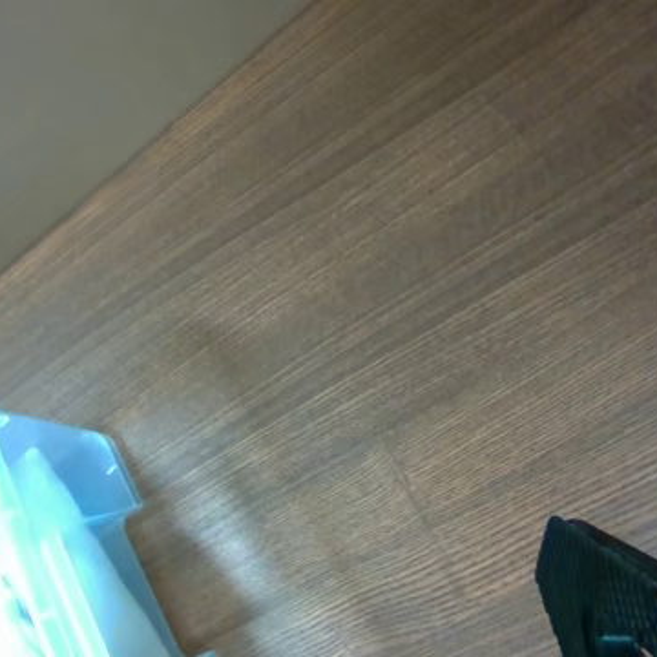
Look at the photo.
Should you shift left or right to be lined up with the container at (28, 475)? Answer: left
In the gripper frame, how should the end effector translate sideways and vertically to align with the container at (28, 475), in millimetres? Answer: left by 128 and down by 130
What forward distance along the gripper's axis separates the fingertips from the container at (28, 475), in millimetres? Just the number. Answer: 178
